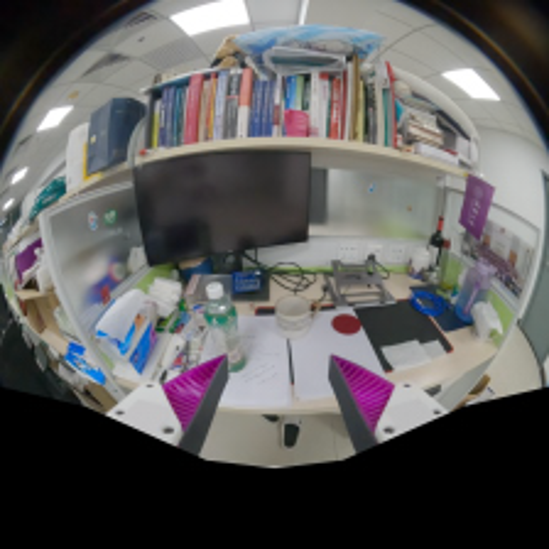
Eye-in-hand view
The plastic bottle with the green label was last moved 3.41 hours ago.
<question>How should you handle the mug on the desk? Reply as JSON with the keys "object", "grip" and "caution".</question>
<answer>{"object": "mug", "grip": "close gently around the sides or on the rim", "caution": "keep it upright in case it holds liquid"}</answer>
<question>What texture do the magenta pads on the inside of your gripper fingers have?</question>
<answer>They have a ridged texture made of fine parallel lines.</answer>
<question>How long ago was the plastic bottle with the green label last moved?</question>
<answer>It was last moved 3.41 hours ago.</answer>
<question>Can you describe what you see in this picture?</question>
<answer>I see a cluttered office desk with a dark monitor, a mug, bottles, papers and cables, beneath a shelf packed with books, with my two gripper fingers in the foreground.</answer>
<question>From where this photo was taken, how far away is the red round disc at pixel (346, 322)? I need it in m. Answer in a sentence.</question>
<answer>The camera is separated from the red round disc at pixel (346, 322) by 0.589 meters.</answer>
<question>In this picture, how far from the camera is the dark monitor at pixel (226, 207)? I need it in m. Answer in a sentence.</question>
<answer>Looking through the camera, the dark monitor at pixel (226, 207) is about 0.617 meters away.</answer>
